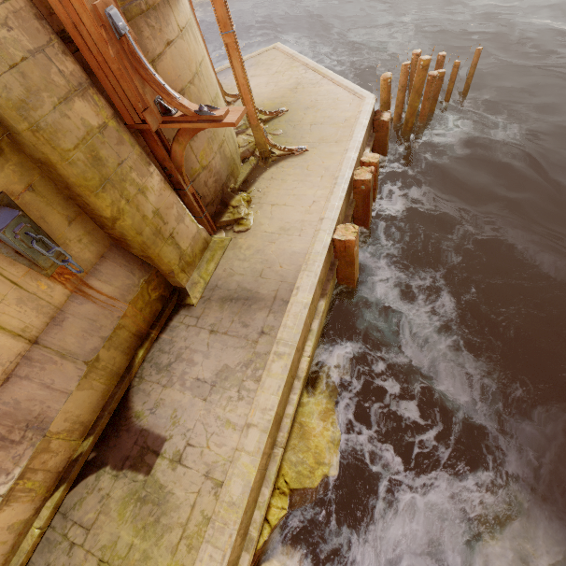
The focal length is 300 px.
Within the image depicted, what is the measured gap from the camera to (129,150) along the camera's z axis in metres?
4.03

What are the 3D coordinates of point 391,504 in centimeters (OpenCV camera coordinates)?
(185, 376, 507)

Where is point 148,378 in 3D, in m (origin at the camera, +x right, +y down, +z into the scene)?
(-2.06, 1.46, 4.62)

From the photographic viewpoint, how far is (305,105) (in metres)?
8.20

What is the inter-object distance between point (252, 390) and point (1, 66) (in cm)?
437

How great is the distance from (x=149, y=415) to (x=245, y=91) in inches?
236

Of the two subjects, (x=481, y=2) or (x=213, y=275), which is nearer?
(x=213, y=275)

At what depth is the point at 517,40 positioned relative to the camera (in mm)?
12355

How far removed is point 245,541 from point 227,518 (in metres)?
0.73

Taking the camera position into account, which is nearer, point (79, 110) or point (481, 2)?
point (79, 110)

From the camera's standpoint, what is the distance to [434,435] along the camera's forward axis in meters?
5.47

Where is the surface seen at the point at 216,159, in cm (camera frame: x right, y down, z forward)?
(-133, -248, 599)

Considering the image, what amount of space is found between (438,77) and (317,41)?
37.9 feet

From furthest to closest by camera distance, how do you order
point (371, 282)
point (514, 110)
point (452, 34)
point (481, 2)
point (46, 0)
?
point (481, 2), point (452, 34), point (514, 110), point (371, 282), point (46, 0)

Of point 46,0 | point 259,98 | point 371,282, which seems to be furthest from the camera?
point 259,98

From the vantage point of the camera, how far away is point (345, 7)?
1868cm

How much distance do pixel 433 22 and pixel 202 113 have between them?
58.9 feet

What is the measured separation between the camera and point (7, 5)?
2.81 m

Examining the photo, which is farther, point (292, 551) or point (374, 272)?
point (374, 272)

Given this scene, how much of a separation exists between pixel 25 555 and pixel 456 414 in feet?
21.7

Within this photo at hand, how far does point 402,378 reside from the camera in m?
6.12

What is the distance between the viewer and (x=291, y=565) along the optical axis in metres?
4.32

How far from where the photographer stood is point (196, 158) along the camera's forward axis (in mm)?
5484
